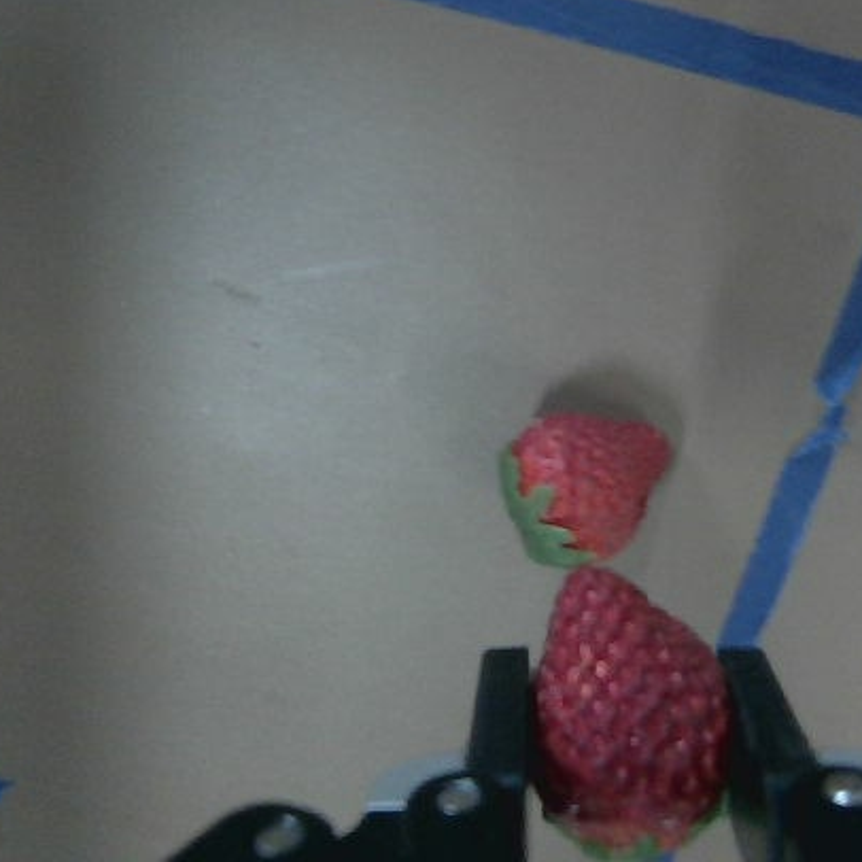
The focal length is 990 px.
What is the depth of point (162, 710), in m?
0.256
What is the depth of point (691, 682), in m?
0.131
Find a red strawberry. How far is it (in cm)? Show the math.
Location: (633, 701)
Edge pixels: (538, 712), (727, 712)
Span in the image = 727 - 538 = 189 px
Real span ≈ 2.5 cm
Distance from the camera = focal length * real span / span in the image = 990 * 2.5 / 189 = 13.1 cm
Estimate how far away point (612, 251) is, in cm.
20.0
